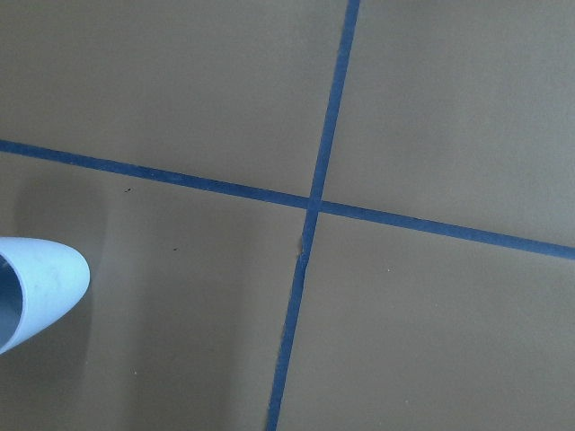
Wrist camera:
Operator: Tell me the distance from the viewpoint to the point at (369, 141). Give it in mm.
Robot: about 353 millimeters
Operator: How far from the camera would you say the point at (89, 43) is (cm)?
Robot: about 36 centimeters
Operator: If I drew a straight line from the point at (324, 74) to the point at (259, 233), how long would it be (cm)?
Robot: about 15 centimeters
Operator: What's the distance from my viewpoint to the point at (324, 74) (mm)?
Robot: about 354 millimeters
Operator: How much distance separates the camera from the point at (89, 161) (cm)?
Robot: about 36 centimeters
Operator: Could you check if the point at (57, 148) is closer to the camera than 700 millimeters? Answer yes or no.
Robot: yes
